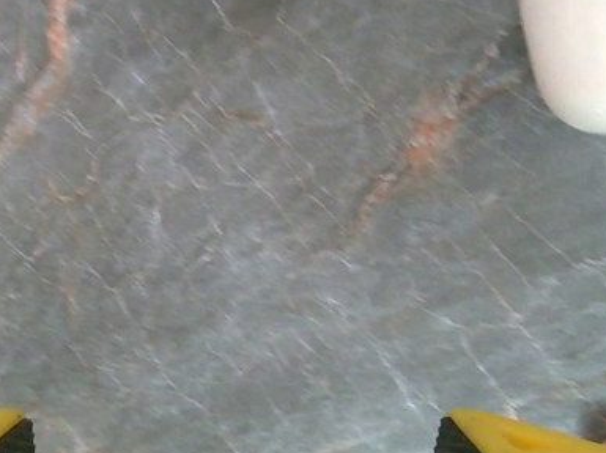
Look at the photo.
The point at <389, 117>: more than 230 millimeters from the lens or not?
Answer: Nope
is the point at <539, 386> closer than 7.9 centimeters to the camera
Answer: Nope
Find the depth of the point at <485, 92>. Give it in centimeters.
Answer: Estimated at 15.1 centimeters.
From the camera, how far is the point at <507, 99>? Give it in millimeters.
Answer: 150 millimeters or so.
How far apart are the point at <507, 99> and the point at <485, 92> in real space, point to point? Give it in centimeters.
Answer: It comes to 0.5 centimeters.
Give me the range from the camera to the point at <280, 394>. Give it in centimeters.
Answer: Roughly 18.3 centimeters.
